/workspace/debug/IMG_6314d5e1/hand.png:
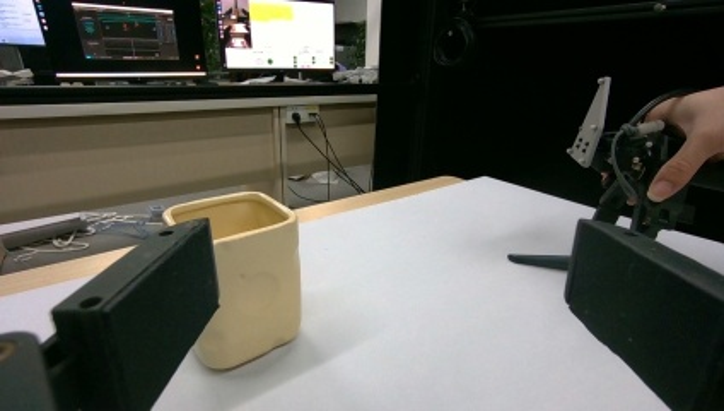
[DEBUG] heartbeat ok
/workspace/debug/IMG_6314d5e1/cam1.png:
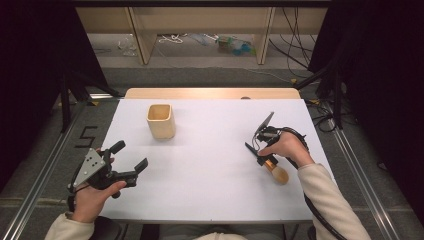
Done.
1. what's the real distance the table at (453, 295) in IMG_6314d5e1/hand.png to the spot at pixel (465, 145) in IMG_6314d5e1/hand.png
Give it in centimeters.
117.0
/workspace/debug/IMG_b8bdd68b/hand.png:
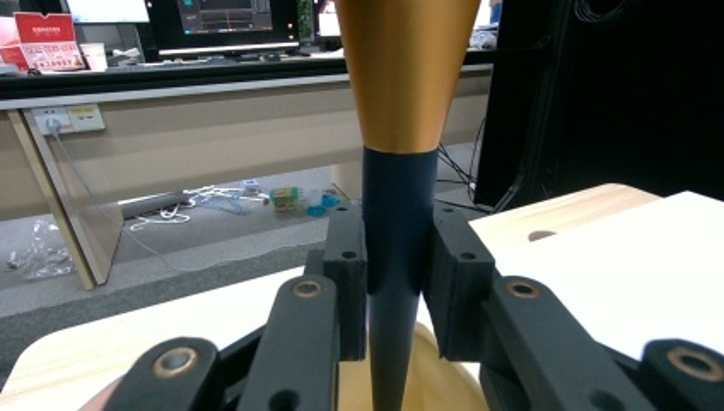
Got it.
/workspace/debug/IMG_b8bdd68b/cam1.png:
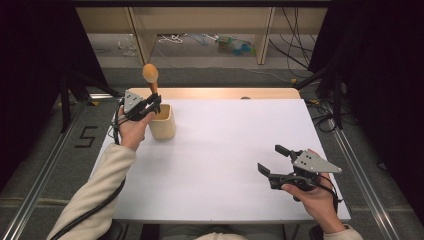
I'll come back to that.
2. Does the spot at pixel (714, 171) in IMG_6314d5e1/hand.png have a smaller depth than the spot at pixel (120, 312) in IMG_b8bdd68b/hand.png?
Yes
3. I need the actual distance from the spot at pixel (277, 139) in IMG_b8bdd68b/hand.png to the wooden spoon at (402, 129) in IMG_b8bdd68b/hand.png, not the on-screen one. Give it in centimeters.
144.0
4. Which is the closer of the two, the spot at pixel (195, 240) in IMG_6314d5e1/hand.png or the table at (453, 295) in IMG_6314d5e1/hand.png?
spot at pixel (195, 240) in IMG_6314d5e1/hand.png
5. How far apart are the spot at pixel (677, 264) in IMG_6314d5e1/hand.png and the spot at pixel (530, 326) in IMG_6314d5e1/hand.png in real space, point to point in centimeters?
29.1
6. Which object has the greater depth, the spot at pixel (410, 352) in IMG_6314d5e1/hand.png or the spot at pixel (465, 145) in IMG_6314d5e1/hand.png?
spot at pixel (465, 145) in IMG_6314d5e1/hand.png
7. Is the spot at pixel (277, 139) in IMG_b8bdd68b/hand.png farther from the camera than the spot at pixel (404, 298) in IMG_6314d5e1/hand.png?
Yes
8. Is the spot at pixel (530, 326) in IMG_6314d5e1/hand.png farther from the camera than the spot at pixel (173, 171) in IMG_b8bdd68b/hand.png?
No
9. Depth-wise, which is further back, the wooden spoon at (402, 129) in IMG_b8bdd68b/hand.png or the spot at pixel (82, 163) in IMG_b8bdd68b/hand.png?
spot at pixel (82, 163) in IMG_b8bdd68b/hand.png
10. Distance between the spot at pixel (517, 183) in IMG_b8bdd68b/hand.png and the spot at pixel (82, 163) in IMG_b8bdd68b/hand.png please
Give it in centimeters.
155.2
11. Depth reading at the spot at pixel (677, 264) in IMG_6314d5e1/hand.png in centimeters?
6.8
